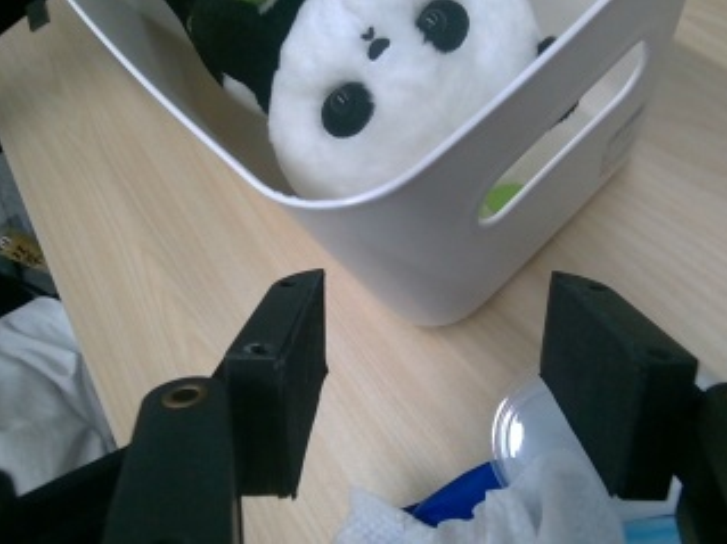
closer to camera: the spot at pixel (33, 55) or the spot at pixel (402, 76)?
the spot at pixel (402, 76)
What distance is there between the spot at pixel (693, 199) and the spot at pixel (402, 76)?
16.6 centimeters
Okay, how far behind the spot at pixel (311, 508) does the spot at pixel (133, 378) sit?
6.3 centimeters
